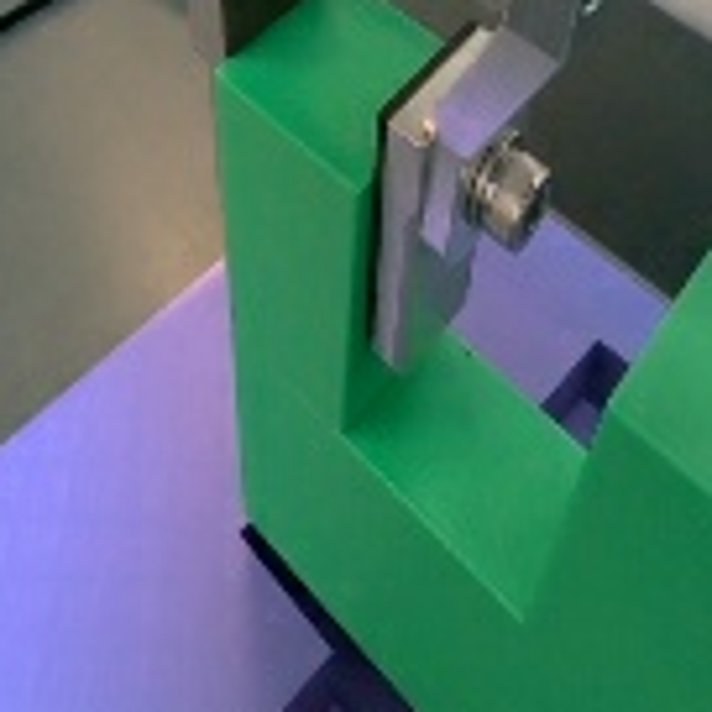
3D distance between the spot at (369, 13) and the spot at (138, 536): 12.0 centimeters
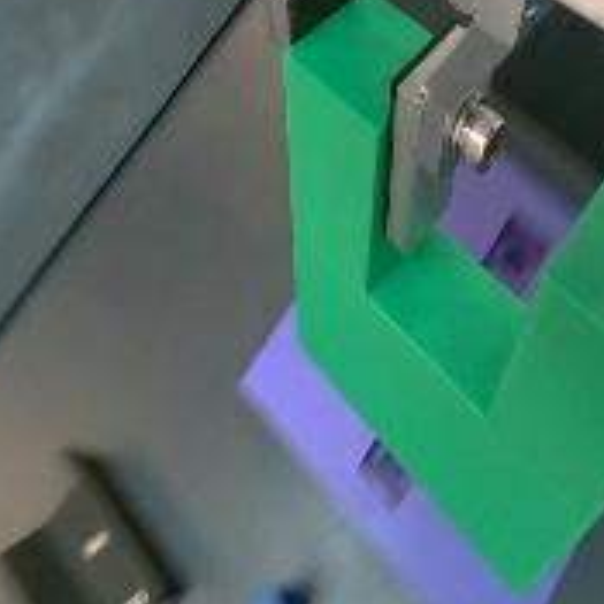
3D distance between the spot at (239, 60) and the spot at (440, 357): 46.4 centimeters
